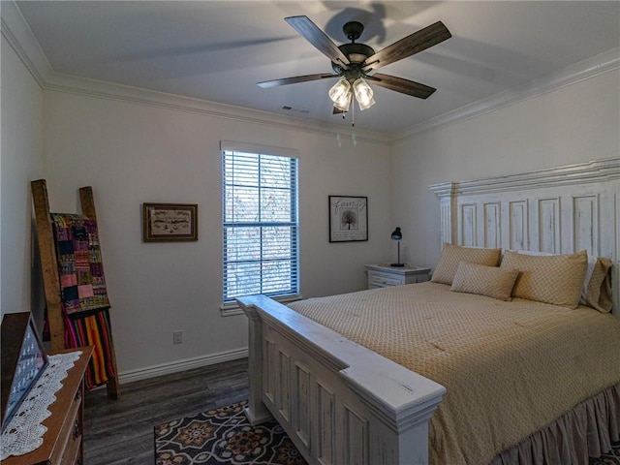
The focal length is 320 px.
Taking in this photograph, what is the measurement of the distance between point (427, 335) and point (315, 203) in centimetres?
244

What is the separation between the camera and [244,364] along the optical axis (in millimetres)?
3195

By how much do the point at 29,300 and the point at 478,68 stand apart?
12.5ft

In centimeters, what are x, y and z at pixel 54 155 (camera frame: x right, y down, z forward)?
(-210, -63, 260)

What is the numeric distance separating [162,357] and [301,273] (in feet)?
5.43

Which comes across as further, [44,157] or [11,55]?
[44,157]

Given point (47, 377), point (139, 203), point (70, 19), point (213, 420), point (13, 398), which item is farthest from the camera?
point (139, 203)

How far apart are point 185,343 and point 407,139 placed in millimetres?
3565

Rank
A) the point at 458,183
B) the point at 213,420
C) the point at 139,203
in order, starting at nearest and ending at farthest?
the point at 213,420 → the point at 139,203 → the point at 458,183

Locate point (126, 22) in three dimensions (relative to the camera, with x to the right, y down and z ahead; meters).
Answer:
(-1.12, -1.28, 1.93)

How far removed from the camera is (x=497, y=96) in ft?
10.0

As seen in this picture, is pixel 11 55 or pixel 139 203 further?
pixel 139 203

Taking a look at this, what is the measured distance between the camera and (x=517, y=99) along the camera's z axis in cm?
295

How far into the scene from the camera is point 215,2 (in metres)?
1.77

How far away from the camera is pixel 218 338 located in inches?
128

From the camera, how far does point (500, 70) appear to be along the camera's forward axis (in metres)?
2.57

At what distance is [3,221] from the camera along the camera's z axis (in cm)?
181

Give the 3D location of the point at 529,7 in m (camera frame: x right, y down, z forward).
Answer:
(1.27, -1.30, 1.83)

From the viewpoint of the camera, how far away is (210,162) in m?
3.23

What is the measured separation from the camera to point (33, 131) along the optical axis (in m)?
2.32

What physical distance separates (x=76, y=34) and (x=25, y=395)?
2.14 meters

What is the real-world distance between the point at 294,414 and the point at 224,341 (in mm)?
1690
